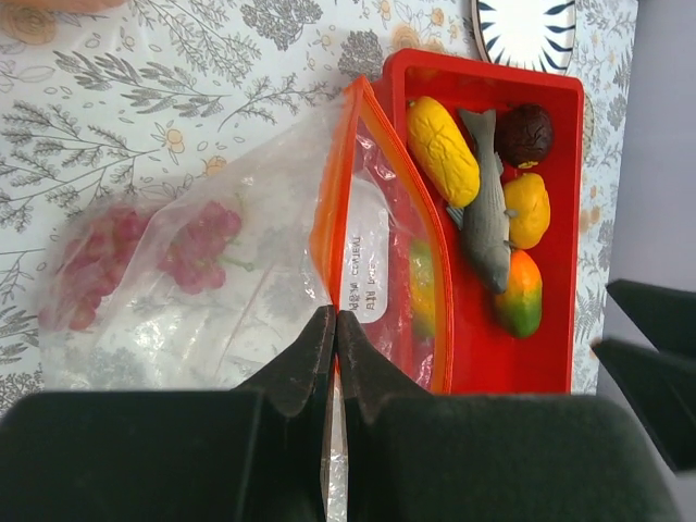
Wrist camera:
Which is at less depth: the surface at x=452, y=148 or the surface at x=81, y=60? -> The surface at x=81, y=60
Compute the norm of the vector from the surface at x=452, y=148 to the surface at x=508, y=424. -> 0.411 m
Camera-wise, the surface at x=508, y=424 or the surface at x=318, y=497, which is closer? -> The surface at x=508, y=424
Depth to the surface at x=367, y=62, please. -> 0.402 m
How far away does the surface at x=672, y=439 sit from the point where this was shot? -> 0.240 m
